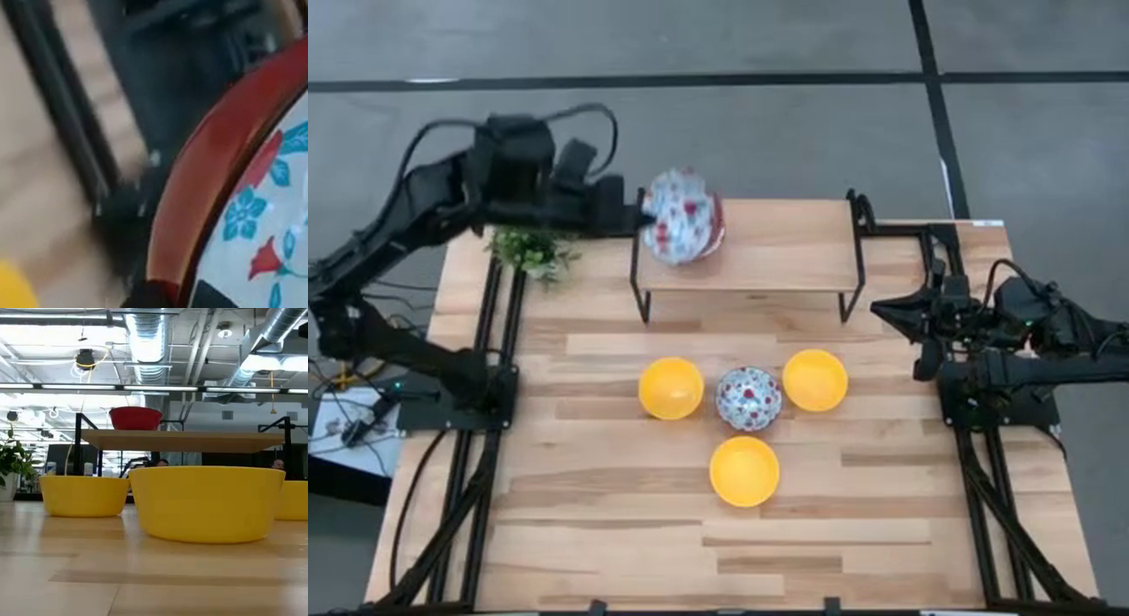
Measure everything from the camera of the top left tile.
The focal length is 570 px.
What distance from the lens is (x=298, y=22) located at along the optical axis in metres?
1.928

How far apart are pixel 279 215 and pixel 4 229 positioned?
533 mm

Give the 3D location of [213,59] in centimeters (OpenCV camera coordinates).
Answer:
(31.1, -49.6, 310.6)

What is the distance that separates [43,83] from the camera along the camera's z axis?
0.773 metres

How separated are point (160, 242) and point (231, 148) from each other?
0.87 inches

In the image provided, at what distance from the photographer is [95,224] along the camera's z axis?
77.2cm

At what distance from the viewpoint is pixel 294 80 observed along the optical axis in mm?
99

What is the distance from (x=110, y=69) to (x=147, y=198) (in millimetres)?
220

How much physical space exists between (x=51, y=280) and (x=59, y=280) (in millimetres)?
11

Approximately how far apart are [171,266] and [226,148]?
0.074 ft

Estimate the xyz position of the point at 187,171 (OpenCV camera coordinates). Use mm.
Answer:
(6, 4, 110)

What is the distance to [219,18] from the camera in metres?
3.073

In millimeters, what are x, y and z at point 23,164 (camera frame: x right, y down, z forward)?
(-161, 13, 696)

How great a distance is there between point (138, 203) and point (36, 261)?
19.3 centimetres

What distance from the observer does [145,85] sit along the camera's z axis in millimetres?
2438

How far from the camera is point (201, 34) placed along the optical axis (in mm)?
3074

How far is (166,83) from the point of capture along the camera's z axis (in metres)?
2.589

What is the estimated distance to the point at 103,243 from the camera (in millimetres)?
773
